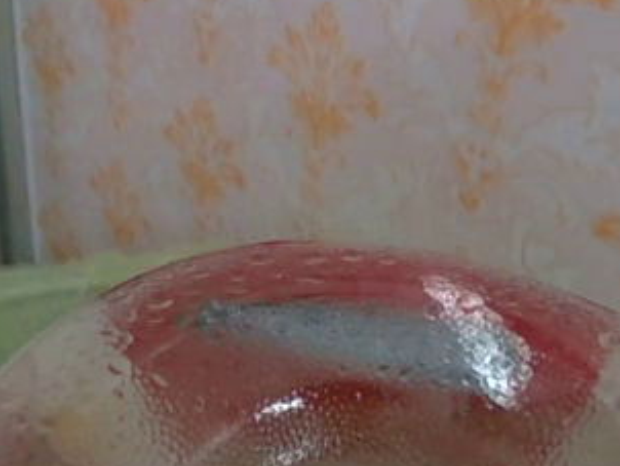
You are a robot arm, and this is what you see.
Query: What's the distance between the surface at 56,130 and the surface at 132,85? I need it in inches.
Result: Just about 4.0 in.
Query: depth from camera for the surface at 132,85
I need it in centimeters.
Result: Roughly 38.5 cm from the viewpoint.
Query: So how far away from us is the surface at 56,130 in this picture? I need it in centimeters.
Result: It's roughly 46.6 cm from the lens.
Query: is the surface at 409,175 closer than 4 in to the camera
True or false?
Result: false
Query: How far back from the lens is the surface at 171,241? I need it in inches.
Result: The camera is 16.0 in from the surface at 171,241.
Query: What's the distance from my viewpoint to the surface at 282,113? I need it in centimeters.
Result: That's 30.6 cm.
